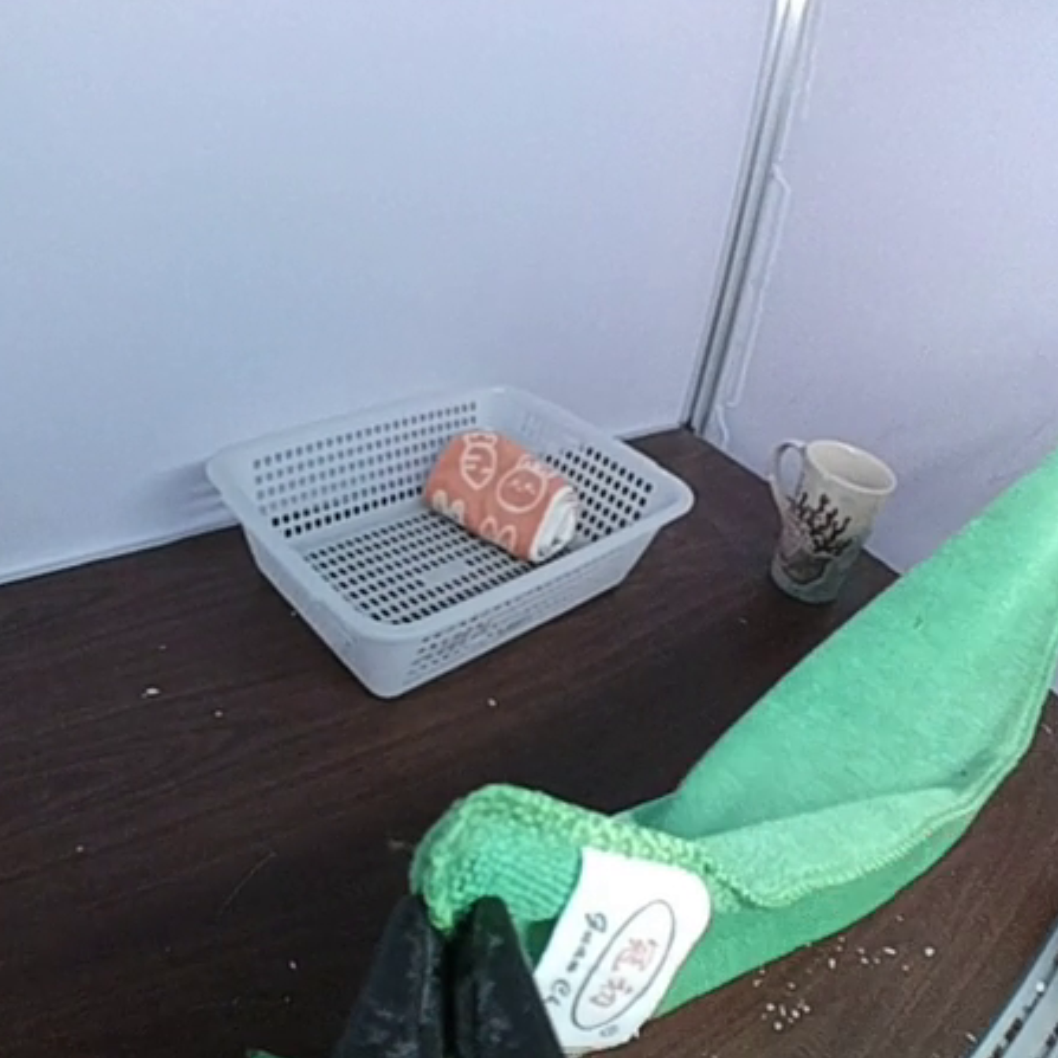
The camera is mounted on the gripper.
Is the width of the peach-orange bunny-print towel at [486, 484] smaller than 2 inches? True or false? False
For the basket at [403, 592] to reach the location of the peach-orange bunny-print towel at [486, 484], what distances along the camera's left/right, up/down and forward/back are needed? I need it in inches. Right 2.9 inches, up 3.7 inches, forward 2.5 inches
